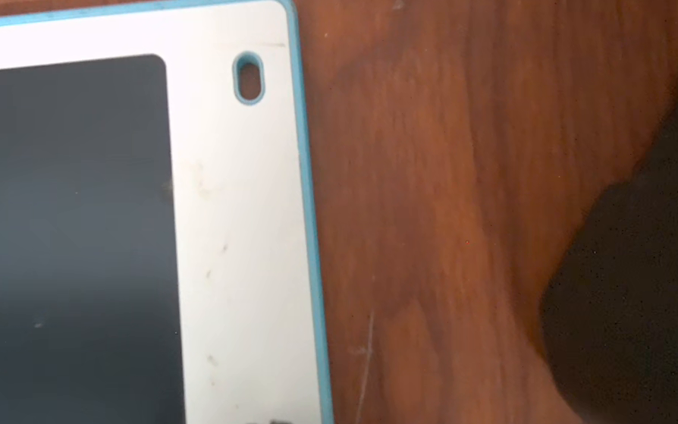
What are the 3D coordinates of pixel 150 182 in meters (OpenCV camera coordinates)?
(-0.041, -0.006, 0.105)

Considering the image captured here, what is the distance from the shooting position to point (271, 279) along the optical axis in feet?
0.348

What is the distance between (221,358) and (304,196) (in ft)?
0.116

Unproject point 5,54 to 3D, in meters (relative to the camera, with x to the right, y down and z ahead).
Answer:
(-0.074, -0.032, 0.103)

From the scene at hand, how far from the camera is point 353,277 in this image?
0.110 meters

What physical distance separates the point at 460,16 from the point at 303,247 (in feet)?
0.194

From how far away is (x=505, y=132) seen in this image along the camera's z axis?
0.375ft

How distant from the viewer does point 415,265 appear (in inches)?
4.38

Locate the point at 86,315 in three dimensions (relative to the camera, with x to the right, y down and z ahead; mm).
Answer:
(-53, 20, 103)

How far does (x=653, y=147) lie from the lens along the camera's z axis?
114 mm

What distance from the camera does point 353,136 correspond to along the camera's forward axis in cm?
11.1

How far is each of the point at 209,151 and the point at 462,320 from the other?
0.063 meters

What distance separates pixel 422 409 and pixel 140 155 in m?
0.077

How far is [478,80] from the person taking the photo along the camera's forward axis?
0.375 feet

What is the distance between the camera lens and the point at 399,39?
0.113m

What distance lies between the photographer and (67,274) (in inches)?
4.04

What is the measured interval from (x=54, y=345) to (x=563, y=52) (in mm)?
124

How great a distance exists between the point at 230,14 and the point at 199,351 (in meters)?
0.067
